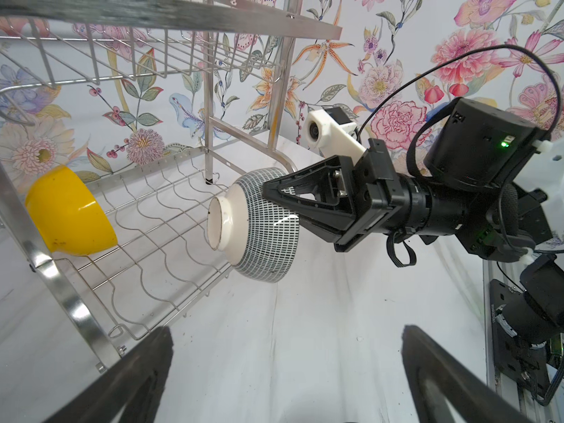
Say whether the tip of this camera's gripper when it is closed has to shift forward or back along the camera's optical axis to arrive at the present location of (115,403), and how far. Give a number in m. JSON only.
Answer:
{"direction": "back", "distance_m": 0.028}

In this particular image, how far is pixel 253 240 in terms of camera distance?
20.6cm

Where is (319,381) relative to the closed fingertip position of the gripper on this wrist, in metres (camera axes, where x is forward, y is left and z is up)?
(0.214, -0.048, -0.155)

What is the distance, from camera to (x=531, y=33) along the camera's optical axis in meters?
0.461

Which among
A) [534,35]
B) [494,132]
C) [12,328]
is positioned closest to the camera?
[494,132]

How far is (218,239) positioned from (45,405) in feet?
0.810

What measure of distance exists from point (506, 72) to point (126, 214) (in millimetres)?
841

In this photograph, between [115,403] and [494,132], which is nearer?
[115,403]

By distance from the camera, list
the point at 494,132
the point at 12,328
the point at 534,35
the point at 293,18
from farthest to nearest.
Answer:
the point at 534,35
the point at 12,328
the point at 293,18
the point at 494,132

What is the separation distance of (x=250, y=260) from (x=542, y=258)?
17.33 inches

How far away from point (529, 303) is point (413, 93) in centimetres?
49.9

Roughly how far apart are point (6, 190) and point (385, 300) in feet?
1.537

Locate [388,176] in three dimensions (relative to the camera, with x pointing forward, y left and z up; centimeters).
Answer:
(18.6, -8.5, 2.6)

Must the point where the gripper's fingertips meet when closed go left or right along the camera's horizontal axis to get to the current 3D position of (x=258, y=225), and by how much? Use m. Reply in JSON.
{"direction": "left", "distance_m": 0.021}

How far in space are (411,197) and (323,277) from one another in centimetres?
25.0

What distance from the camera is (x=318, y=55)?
0.721m

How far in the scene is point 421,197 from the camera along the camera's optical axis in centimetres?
21.7

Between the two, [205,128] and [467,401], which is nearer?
[467,401]

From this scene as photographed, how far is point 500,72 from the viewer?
509 mm

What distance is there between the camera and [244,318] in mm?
350

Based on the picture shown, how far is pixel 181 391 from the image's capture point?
0.911 feet

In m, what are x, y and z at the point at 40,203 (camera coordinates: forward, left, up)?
(0.262, 0.261, 0.008)

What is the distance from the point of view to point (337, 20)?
65.1 centimetres

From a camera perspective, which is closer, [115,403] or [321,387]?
[115,403]

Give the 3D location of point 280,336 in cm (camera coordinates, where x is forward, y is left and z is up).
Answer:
(34.0, 0.2, -16.5)

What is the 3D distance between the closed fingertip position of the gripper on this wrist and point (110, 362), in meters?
0.202

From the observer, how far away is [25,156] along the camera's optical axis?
0.409m
